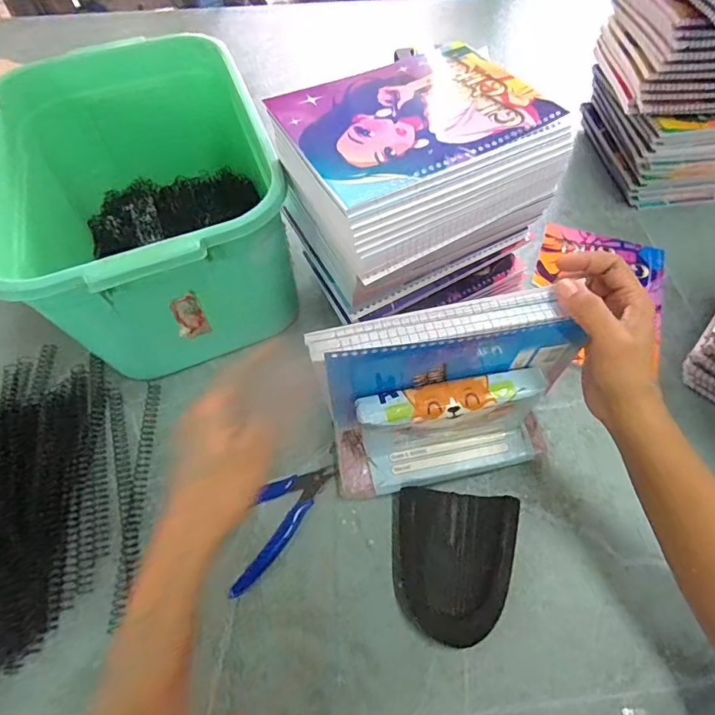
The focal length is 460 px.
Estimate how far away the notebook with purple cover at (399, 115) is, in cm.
36.8
